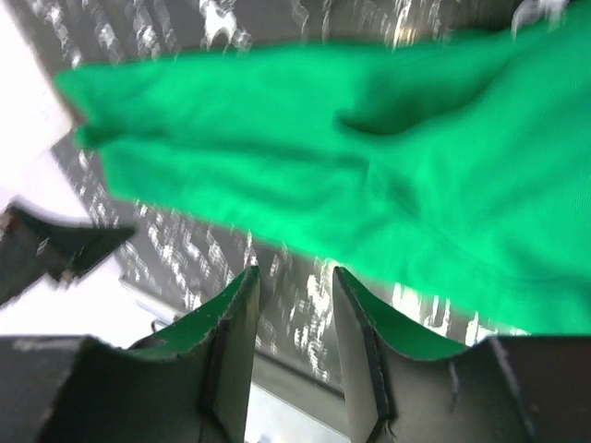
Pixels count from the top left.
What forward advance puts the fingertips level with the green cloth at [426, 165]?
103 millimetres
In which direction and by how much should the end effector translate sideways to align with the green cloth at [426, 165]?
86 millimetres to the right
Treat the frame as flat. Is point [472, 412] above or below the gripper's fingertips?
below
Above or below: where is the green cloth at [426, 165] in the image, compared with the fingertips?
above
